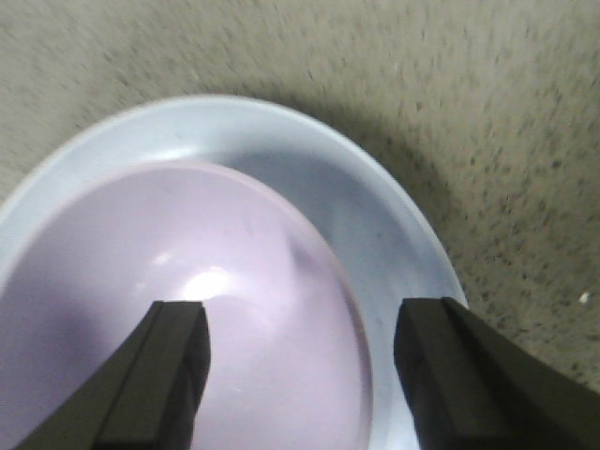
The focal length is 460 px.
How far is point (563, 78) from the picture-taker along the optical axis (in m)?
0.193

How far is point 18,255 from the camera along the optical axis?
0.517 ft

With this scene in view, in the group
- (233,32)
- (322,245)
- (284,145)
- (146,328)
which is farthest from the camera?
(233,32)

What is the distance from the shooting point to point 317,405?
0.563 ft

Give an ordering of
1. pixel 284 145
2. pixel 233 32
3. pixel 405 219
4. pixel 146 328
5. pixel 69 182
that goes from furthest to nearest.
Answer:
pixel 233 32 > pixel 69 182 > pixel 284 145 > pixel 405 219 > pixel 146 328

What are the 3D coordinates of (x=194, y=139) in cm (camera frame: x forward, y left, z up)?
(20.3, 4.6, 3.1)

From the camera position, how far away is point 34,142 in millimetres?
277

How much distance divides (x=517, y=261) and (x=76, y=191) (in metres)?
0.165

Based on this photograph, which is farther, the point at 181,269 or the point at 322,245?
the point at 181,269

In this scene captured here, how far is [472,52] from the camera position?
0.206 meters

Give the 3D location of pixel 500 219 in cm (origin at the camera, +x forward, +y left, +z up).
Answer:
(18.7, -8.0, -0.4)

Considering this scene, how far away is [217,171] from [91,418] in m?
0.096

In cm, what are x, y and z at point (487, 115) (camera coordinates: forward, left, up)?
(19.9, -8.0, 4.1)

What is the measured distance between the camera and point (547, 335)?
173 mm

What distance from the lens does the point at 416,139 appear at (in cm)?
20.4

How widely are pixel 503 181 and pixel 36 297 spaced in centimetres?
18.4

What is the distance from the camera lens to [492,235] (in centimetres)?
18.7

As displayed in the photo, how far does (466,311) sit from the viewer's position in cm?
10.5

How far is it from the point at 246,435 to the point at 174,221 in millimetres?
87

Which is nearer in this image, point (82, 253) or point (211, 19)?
point (82, 253)

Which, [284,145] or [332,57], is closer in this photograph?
[284,145]

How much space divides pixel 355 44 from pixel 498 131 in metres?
0.078

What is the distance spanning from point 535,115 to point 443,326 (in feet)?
0.420
